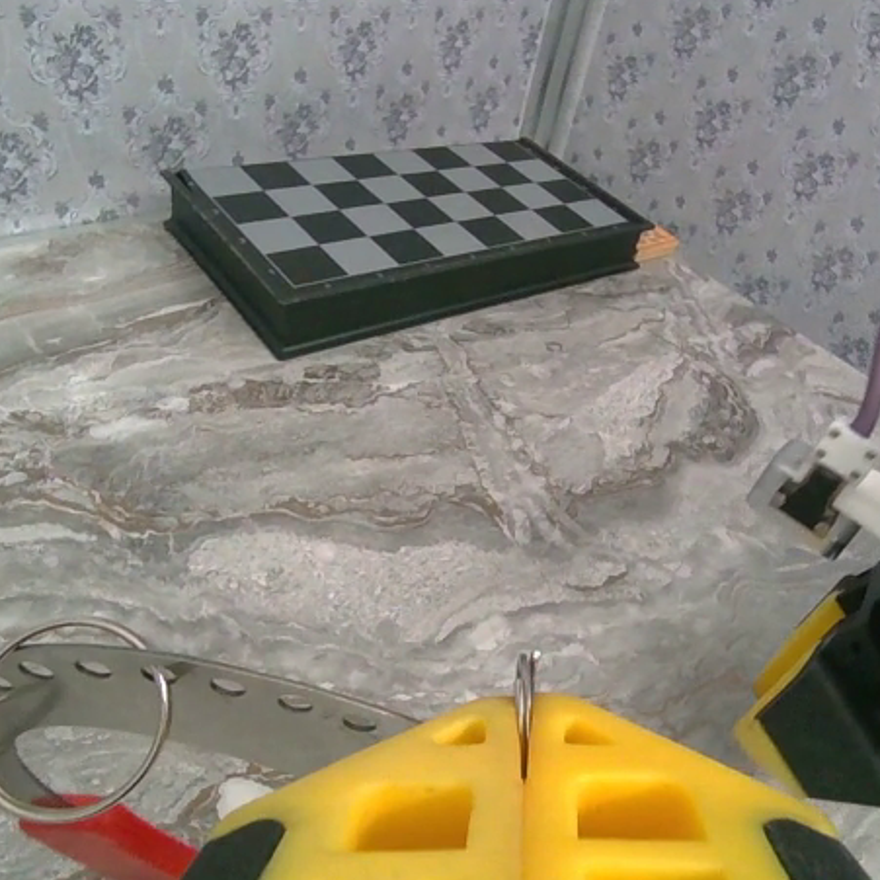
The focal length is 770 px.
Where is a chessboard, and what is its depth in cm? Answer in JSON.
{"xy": [332, 250], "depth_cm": 52.0}
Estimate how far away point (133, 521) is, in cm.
37.4
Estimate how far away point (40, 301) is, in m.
0.476
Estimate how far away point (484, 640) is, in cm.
37.3
